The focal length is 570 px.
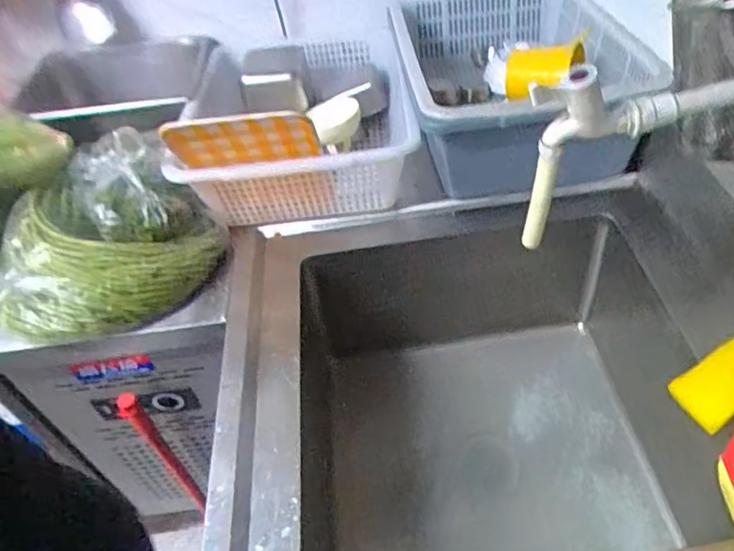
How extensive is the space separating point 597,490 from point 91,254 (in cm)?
83.5

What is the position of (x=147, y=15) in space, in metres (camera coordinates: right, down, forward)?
(-0.528, -0.628, 1.410)

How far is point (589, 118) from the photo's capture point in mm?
464

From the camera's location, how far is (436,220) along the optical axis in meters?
0.924

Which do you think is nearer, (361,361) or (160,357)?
(160,357)

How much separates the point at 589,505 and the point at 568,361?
0.246 metres

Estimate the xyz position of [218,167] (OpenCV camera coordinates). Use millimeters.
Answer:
(-212, -155, 831)

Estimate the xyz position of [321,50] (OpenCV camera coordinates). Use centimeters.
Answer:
(-9.3, -47.2, 119.6)

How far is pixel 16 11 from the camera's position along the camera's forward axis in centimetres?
111.0

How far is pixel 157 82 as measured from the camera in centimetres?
122.8

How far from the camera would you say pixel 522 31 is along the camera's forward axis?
1.185m

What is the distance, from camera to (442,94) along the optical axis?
3.728 ft

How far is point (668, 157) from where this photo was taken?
873 mm

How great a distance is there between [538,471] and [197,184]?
0.702 metres

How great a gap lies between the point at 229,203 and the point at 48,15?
577 millimetres

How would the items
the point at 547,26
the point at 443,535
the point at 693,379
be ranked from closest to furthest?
the point at 693,379 < the point at 443,535 < the point at 547,26

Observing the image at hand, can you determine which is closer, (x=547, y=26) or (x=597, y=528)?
(x=597, y=528)

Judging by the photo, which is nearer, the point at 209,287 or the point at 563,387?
the point at 209,287

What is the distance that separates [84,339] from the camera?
828mm

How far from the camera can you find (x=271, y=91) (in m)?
1.062

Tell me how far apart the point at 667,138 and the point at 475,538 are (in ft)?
2.333

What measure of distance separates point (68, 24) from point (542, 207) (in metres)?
1.019

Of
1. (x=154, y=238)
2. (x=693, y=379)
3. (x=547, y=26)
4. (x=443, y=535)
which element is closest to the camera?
(x=693, y=379)
